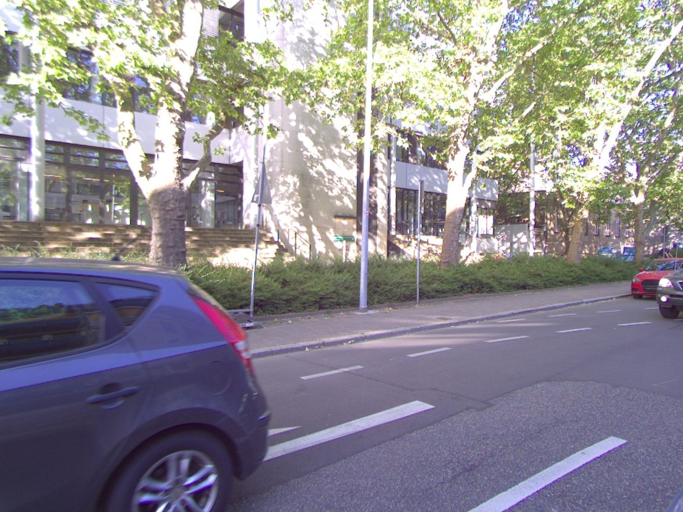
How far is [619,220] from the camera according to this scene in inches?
2357

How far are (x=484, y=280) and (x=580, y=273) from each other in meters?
6.76

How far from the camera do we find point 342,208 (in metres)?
20.5

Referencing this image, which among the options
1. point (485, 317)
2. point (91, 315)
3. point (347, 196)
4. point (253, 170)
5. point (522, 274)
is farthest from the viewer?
point (347, 196)

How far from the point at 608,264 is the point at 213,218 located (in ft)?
63.1

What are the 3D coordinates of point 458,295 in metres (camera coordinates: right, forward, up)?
(3.43, 13.00, -1.11)

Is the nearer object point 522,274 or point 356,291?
point 356,291

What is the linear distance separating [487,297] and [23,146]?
60.1 feet

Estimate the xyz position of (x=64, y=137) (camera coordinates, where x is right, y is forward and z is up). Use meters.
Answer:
(-10.97, 17.95, 4.54)

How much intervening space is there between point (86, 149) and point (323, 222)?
1257 centimetres

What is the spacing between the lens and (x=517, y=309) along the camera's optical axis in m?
11.5

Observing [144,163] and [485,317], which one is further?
[485,317]

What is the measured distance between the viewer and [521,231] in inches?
1771

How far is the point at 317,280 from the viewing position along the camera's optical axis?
35.2 feet

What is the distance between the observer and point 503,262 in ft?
56.0

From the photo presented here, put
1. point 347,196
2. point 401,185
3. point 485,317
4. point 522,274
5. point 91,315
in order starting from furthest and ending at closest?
point 401,185
point 347,196
point 522,274
point 485,317
point 91,315

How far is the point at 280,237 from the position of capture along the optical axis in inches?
753

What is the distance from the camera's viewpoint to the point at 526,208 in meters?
41.3

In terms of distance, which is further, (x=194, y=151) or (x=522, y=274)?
(x=194, y=151)

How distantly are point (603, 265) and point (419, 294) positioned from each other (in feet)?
41.4

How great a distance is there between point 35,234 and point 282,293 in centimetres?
879

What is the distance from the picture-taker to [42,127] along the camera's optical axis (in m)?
14.3

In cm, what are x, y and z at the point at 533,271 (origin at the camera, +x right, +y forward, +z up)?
(733, 1680, -54)
